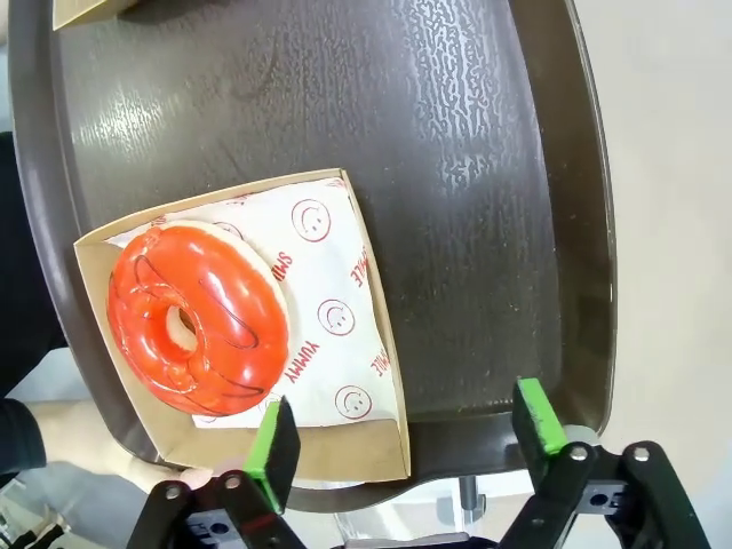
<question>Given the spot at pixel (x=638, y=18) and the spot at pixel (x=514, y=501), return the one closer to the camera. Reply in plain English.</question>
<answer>The spot at pixel (x=638, y=18), I think.</answer>
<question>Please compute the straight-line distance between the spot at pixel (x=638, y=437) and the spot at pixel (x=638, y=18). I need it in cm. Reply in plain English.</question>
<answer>approx 47.5 centimeters</answer>
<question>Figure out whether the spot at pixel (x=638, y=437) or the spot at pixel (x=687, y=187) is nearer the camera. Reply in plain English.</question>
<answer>I'd say the spot at pixel (x=687, y=187).</answer>
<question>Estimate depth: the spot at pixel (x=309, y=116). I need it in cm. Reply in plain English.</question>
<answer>18.6 centimeters or so.</answer>
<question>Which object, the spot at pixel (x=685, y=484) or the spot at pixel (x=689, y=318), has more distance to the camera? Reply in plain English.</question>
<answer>The spot at pixel (x=685, y=484), I'd say.</answer>
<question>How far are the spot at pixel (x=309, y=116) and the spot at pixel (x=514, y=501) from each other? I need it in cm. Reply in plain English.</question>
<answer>I'd say 51.5 centimeters.</answer>
